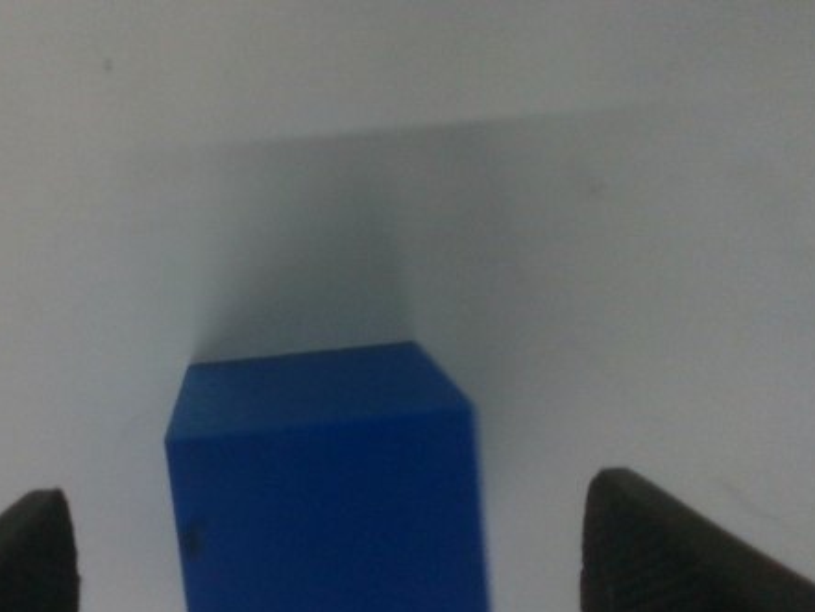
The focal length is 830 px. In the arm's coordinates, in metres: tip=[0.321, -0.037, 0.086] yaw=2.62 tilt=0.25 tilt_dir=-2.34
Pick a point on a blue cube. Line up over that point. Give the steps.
Blue cube: pixel (328, 500)
Going straight down, the gripper lands at: (337, 511)
Gap right in the picture ≈ -0.001 m
Gap up in the picture ≈ 0.002 m
Picture right, in the arm's axes = (cos(yaw), sin(yaw)) = (cos(2.62), sin(2.62)) = (-0.867, 0.498)
Picture up, in the arm's axes = (-sin(yaw), cos(yaw)) = (-0.498, -0.867)
Move = gap right × picture right + gap up × picture up = -0.001 × (-0.867, 0.498) + 0.002 × (-0.498, -0.867) = (0.000, -0.002) m
Goal = tip + move = (0.321, -0.037) + (0.000, -0.002) = (0.321, -0.039) m
Length of the move = √(0.000² + (-0.002)²) = 0.002 m
Lined up before the move (within 0.02 m)? 0.002 < 0.02, so yes
